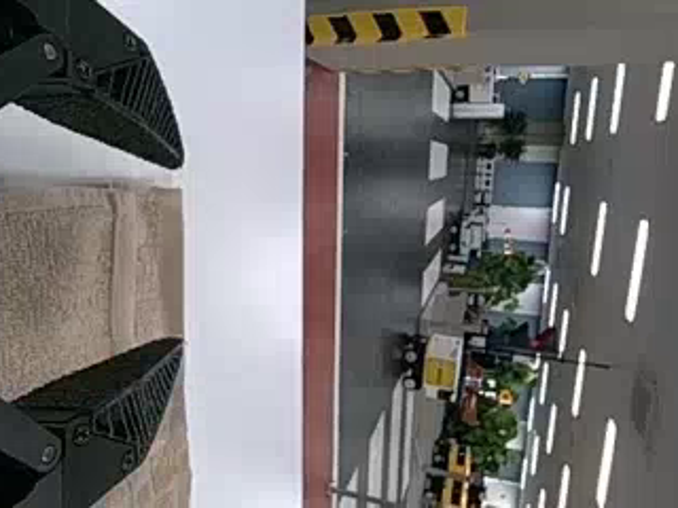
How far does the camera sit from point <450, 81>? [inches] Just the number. 296.8
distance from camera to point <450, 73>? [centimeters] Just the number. 736.5
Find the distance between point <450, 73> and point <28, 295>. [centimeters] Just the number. 800.6
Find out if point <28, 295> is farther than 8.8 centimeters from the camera Yep.
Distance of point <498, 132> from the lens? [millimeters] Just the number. 13093
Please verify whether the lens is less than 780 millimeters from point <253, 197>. Yep.
